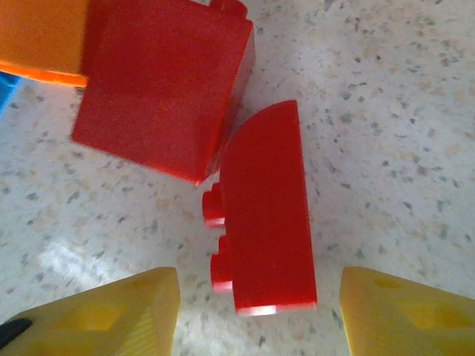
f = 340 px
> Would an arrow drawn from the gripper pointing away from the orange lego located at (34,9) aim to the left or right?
right
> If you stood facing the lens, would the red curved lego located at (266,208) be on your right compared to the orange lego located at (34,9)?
no
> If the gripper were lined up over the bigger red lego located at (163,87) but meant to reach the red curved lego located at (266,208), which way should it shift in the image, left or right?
right
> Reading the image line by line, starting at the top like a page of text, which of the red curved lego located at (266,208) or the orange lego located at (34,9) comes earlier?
the orange lego
